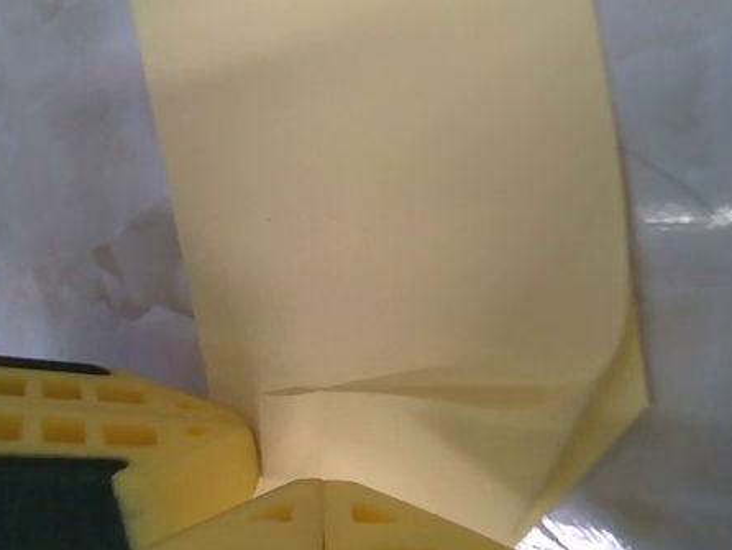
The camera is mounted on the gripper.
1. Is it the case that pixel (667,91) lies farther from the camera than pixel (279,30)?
nope
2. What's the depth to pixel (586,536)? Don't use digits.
one hundred millimetres
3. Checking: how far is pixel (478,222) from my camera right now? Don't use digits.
one hundred five millimetres
